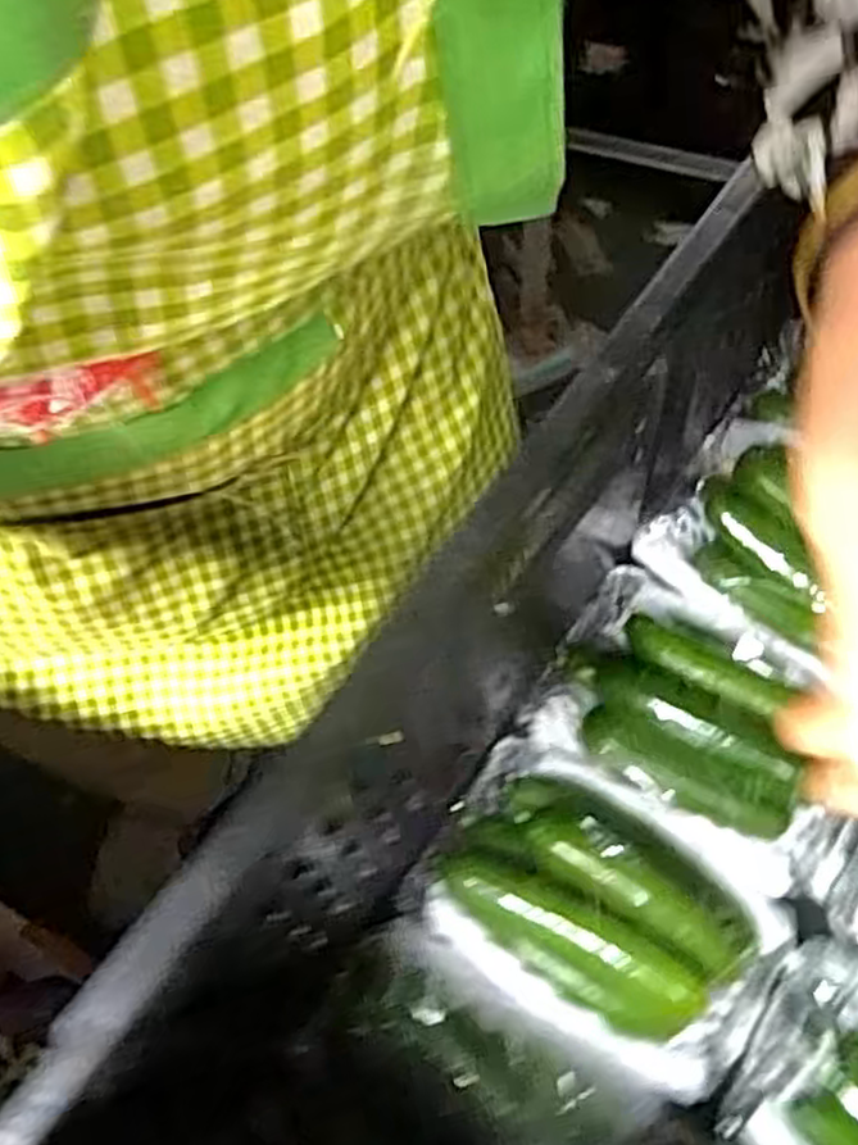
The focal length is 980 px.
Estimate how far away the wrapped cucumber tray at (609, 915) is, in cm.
46.4
